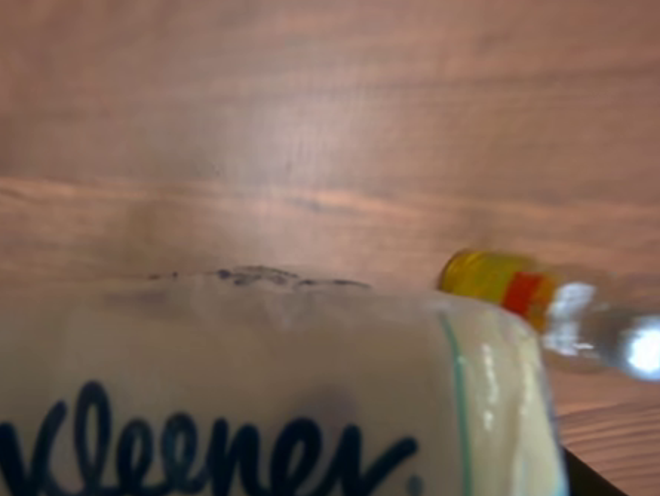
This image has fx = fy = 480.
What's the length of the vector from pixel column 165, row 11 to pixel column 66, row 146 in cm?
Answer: 11.1
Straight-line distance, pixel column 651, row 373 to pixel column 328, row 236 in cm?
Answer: 20.2
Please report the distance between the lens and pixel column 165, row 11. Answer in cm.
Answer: 31.2
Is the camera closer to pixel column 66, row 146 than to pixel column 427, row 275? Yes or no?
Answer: yes
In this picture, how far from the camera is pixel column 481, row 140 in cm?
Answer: 37.4
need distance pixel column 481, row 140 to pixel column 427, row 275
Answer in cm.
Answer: 10.9
